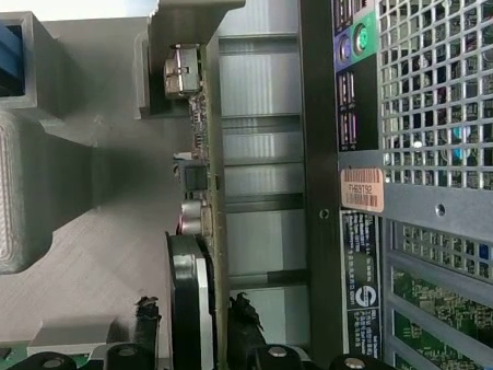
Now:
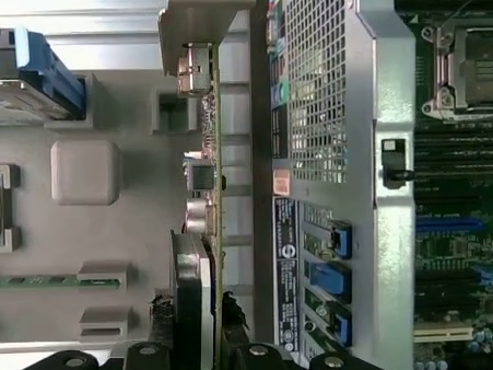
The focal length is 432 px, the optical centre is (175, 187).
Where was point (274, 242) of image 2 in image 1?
[344, 281]
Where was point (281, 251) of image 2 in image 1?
[354, 295]
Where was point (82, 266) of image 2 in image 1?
[41, 328]
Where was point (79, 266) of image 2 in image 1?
[36, 327]
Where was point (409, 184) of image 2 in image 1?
out of view
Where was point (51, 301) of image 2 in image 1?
out of view
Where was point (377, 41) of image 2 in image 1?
out of view
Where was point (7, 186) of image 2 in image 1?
out of view
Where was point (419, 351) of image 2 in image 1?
out of view
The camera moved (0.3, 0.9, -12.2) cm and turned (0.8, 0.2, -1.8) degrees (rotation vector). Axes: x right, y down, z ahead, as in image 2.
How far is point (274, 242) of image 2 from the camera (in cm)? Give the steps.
In image 1: (344, 281)
Lens distortion: small
Corrected for the turn = (344, 281) rotated by (-0.8, -0.2, 1.8) degrees = (340, 292)
Shift in x = 340 - 274 = 66 px
Pixels from centre = 340 - 175 = 165 px
Depth = (focal length × move right - pixels from centre × move ahead) / shift = (432 × 0.3 - 165 × (-12.2)) / 66 = (129.6 - (-2013)) / 66 = 2142.6 / 66 = 32.5 cm
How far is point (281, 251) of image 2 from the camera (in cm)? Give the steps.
In image 1: (354, 295)
Lens distortion: small
Corrected for the turn = (354, 295) rotated by (-0.8, -0.2, 1.8) degrees = (349, 307)
Shift in x = 349 - 281 = 68 px
Pixels from centre = 349 - 175 = 174 px
Depth = (focal length × move right - pixels from centre × move ahead) / shift = (432 × 0.3 - 174 × (-12.2)) / 68 = (129.6 - (-2122.8)) / 68 = 2252.4 / 68 = 33.1 cm
